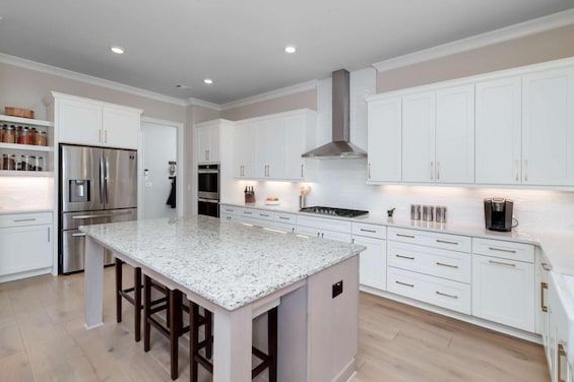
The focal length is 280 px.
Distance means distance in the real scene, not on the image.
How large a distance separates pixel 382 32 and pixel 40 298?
4.60 meters

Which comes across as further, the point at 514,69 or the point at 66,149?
the point at 66,149

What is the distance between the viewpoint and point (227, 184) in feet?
16.6

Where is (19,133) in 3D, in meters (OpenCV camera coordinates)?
(-3.43, -0.74, 3.61)

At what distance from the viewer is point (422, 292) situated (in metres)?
2.81

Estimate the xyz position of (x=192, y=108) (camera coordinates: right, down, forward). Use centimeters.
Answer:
(-183, -161, 540)

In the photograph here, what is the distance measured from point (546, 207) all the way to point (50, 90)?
6.12m

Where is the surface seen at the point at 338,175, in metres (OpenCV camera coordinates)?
(0.76, -0.23, 4.04)

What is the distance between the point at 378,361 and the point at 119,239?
7.00 ft

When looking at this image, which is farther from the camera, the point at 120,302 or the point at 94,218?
the point at 94,218

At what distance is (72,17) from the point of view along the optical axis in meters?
2.65

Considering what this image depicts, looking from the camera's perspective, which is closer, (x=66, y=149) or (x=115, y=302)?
(x=115, y=302)

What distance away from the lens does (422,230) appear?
2.77 metres

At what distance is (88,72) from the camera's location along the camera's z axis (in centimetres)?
404

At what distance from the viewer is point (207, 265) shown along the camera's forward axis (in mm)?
1491

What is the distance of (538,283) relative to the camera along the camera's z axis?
2.17 metres

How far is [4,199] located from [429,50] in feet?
18.5

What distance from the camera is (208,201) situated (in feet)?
16.8

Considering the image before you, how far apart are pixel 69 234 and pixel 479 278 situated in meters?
4.83

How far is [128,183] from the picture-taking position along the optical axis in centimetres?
425

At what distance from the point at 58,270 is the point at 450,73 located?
5477 millimetres

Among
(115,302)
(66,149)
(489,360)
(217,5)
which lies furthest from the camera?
(66,149)

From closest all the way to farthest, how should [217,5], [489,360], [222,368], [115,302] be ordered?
1. [222,368]
2. [489,360]
3. [217,5]
4. [115,302]
